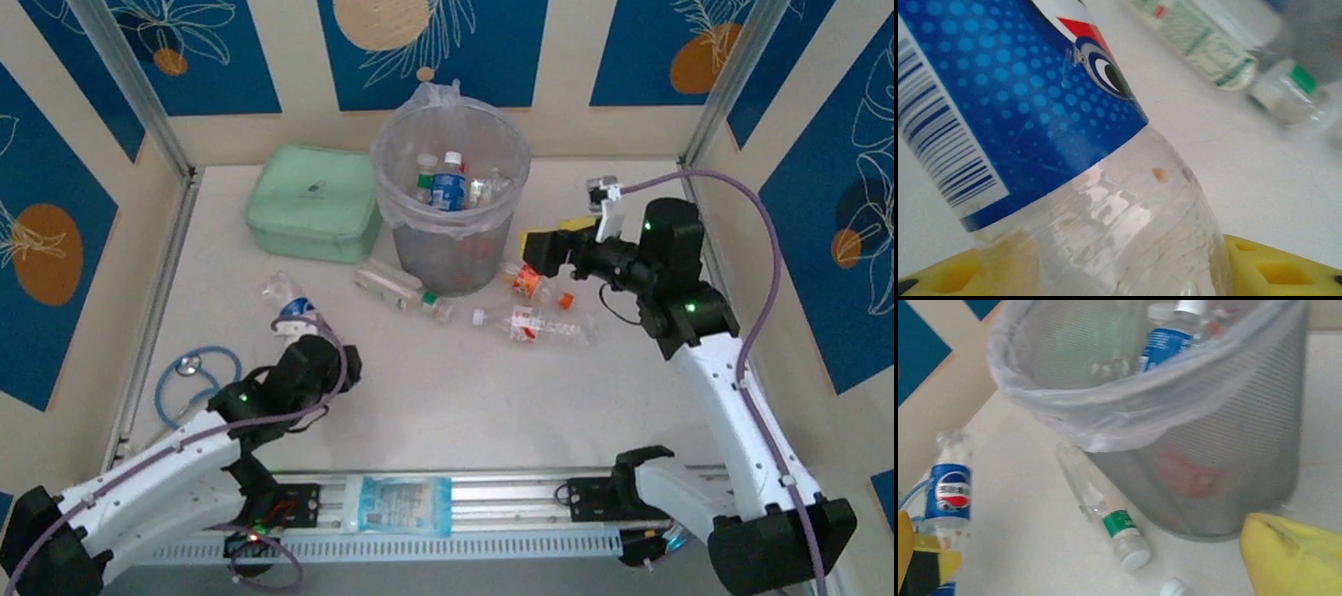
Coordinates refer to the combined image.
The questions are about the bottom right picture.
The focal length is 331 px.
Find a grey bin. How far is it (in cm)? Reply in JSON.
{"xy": [1225, 427], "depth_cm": 22.8}
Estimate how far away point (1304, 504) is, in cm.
35.4
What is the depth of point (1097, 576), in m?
0.412
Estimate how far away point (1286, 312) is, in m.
0.176
